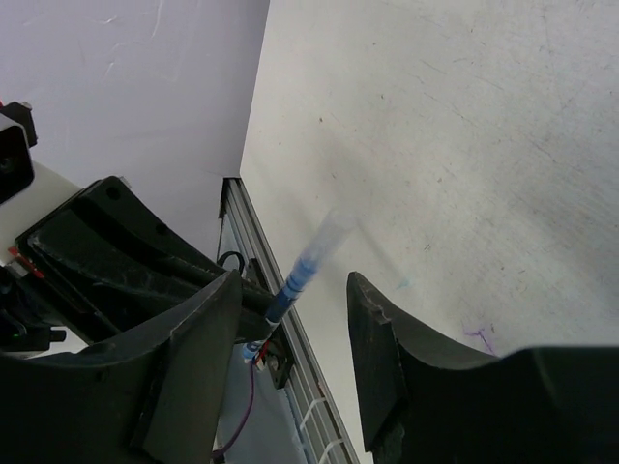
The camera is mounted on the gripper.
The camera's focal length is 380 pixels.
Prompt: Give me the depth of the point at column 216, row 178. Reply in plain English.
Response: About 0.745 metres from the camera.

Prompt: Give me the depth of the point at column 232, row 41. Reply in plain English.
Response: About 0.598 metres from the camera.

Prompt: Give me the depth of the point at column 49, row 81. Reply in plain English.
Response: About 0.544 metres from the camera.

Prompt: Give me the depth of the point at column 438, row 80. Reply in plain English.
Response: About 0.242 metres from the camera.

